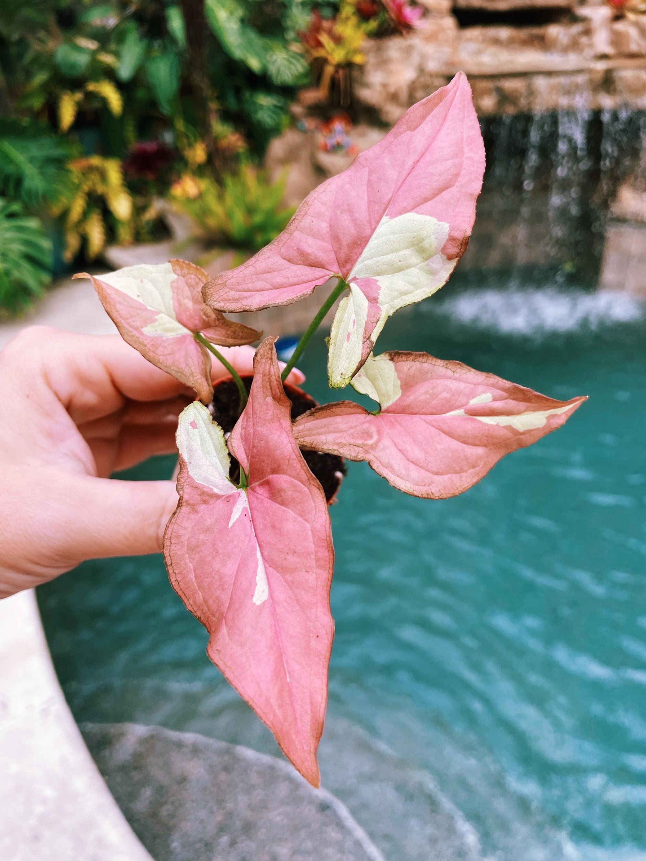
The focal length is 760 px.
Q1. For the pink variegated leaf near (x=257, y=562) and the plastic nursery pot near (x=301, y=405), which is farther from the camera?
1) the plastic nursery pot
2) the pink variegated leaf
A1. 1

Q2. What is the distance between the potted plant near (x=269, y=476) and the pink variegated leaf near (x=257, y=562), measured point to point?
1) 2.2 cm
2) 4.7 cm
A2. 1

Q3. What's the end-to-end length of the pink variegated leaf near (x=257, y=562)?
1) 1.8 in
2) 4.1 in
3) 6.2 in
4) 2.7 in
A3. 2

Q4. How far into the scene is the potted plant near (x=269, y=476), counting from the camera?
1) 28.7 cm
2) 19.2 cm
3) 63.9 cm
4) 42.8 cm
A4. 2

